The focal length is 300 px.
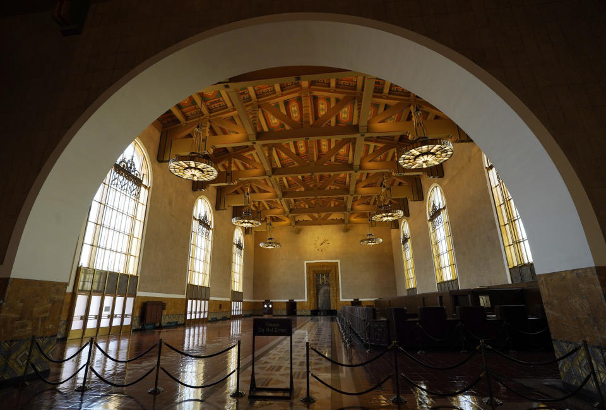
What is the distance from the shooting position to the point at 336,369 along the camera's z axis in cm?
500

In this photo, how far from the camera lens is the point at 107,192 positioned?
35.5 ft

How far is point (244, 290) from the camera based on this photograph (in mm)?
25969

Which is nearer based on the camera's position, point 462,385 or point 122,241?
point 462,385

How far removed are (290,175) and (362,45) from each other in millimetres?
11913

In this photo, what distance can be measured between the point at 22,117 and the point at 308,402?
5756 mm

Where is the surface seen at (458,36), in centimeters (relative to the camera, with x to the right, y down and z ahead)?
(206, -223, 398)

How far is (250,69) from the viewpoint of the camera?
496cm

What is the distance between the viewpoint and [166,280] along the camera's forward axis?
14.2 metres

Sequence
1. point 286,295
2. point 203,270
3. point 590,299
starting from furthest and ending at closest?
point 286,295 → point 203,270 → point 590,299

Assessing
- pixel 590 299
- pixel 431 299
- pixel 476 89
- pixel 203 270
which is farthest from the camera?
pixel 203 270

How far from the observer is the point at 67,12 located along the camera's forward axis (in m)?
4.58

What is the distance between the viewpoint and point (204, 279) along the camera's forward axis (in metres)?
18.5

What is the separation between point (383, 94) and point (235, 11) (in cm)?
926

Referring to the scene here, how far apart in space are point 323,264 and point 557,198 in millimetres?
25557

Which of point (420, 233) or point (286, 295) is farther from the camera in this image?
point (286, 295)

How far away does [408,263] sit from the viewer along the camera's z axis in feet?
77.3

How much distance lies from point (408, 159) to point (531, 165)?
264 inches

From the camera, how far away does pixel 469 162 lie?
492 inches

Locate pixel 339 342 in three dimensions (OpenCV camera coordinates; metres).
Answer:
(1.07, 3.97, 8.68)

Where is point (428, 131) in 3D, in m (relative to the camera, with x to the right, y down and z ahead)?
(4.94, -2.89, 11.88)

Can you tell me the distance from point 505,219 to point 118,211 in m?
14.2

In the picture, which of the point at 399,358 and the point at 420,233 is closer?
the point at 399,358
